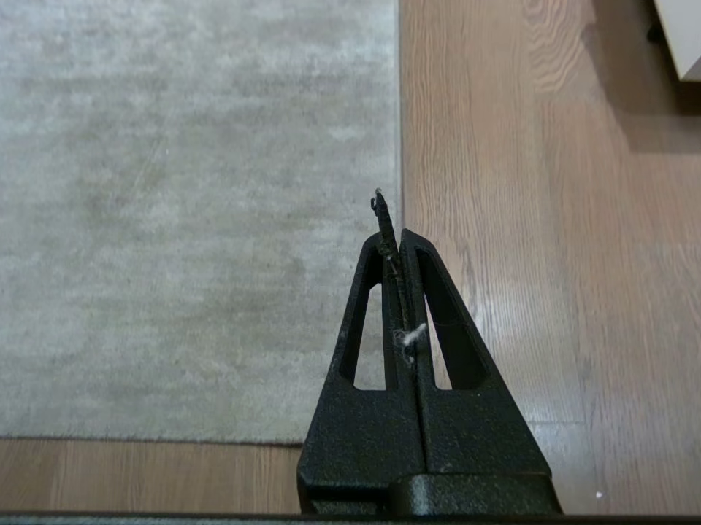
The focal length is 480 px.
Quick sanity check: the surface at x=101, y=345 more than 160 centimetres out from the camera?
No.

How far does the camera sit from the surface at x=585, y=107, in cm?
It's about 91.0 centimetres away.

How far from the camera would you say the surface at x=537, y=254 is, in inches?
Maybe 31.0 inches.

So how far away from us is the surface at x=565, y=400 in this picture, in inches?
27.3 inches, roughly.

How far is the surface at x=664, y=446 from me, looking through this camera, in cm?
It's roughly 66.6 centimetres from the lens.

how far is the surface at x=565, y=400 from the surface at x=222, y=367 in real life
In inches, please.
I'd say 20.2 inches.

